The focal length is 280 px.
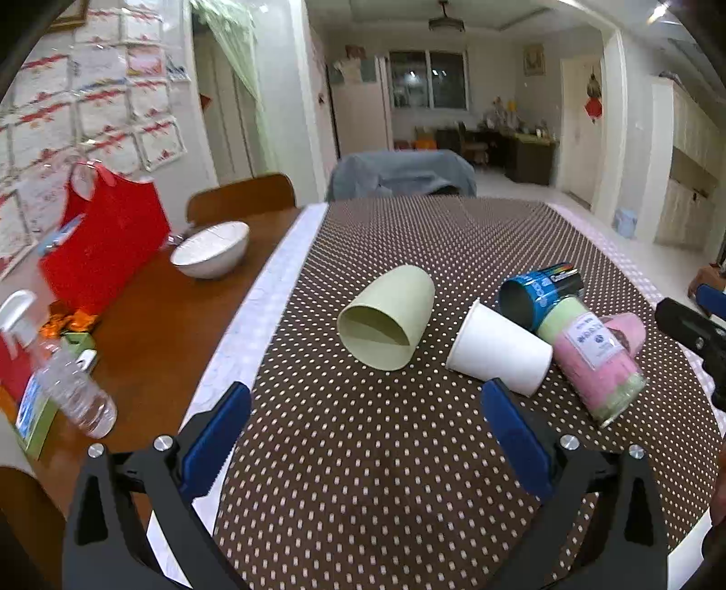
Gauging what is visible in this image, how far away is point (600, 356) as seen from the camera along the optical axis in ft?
0.59

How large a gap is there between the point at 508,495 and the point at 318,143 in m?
2.39

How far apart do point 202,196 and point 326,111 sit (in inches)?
94.80

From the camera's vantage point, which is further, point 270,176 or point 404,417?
point 270,176

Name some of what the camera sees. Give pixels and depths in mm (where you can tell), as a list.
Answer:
- dotted brown tablecloth (386,454): 209 mm
- white paper cup (499,354): 215 mm
- white bowl (211,250)
- green cup (386,318)

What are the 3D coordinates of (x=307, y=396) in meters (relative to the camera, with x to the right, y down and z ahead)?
(-0.057, 0.090, 0.261)

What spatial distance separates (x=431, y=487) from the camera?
0.18 meters

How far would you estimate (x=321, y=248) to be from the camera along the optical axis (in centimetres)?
50.5

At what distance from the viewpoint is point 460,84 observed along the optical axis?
3.46m

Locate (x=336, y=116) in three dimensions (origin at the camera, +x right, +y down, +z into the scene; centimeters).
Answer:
(-37.8, -245.9, 304.8)

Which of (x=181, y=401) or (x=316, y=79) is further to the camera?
(x=316, y=79)

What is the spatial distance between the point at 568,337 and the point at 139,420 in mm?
482

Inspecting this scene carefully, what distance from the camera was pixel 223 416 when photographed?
82mm

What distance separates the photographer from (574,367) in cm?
20.4

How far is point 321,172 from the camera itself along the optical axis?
2.14 m

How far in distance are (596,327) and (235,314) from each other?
1.453ft

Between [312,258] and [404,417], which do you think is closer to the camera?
[404,417]

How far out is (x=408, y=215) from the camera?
0.59 metres
